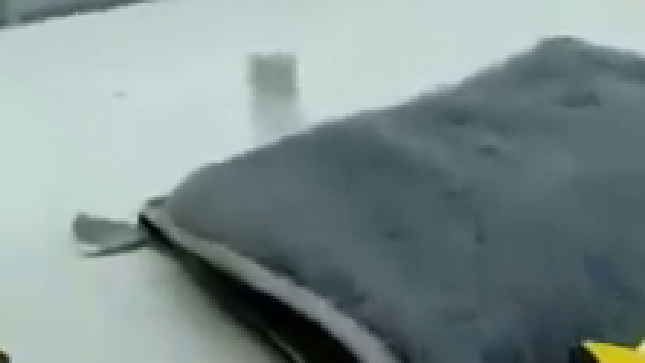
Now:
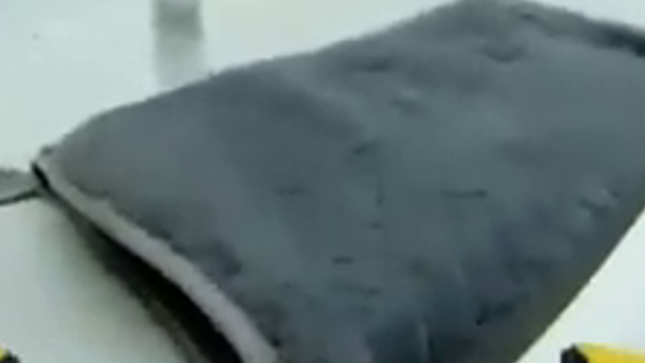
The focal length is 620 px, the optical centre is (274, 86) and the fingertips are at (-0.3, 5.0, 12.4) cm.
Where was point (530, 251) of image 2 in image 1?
[616, 279]
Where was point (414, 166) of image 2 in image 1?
[506, 207]
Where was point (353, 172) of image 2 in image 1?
[450, 215]
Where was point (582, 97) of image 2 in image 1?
out of view
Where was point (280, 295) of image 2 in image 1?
[403, 321]
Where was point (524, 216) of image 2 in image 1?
[609, 248]
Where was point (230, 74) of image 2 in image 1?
[329, 126]
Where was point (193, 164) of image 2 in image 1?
[302, 211]
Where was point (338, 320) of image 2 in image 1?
[456, 342]
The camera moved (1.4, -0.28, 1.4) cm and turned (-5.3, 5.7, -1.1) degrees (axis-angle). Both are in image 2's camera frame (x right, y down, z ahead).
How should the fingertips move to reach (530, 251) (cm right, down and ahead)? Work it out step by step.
In image 1: (616, 279)
Lens distortion: too large to triangulate
Depth ~ 16.6 cm
Right of the camera ~ 7.5 cm
Down from the camera ~ 4.8 cm
Offset = (right, down, depth) - fingertips = (7.5, 4.8, 16.6) - (-0.3, 5.0, 12.4) = (7.8, -0.2, 4.2) cm
Would closing now pinch that exact spot? no
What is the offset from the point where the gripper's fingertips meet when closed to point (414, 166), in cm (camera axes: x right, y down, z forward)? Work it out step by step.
In image 1: (506, 207)
Lens distortion: too large to triangulate
Depth ~ 20.7 cm
Right of the camera ~ 4.8 cm
Down from the camera ~ 2.8 cm
Offset = (right, down, depth) - fingertips = (4.8, 2.8, 20.7) - (-0.3, 5.0, 12.4) = (5.1, -2.2, 8.3) cm
Would closing now pinch that exact spot? no
